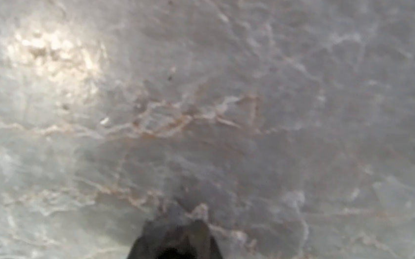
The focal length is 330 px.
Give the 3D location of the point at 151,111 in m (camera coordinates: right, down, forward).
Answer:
(-0.013, -0.004, 0.078)

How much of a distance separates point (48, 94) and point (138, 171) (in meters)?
0.029

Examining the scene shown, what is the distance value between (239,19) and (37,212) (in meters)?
0.075

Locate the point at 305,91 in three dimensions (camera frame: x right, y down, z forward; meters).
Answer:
(0.022, -0.009, 0.076)

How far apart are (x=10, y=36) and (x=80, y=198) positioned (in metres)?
0.045

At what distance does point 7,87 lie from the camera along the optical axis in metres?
0.073

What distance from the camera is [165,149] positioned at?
8.4 cm

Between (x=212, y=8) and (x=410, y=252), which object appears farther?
(x=410, y=252)

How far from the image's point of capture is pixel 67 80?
0.238 feet

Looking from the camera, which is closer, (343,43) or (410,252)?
(343,43)

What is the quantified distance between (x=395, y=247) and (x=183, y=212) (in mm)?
59

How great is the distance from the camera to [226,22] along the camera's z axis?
6.7cm

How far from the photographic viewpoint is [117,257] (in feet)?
0.343

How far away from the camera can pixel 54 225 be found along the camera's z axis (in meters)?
0.097

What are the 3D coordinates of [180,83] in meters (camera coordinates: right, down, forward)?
(-0.006, -0.010, 0.074)

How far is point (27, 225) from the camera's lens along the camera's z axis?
0.097m

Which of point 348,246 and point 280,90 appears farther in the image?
point 348,246

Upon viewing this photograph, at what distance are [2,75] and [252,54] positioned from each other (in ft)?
0.188

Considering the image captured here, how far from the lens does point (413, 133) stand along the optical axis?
0.273ft

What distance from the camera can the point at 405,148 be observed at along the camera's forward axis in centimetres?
8.6
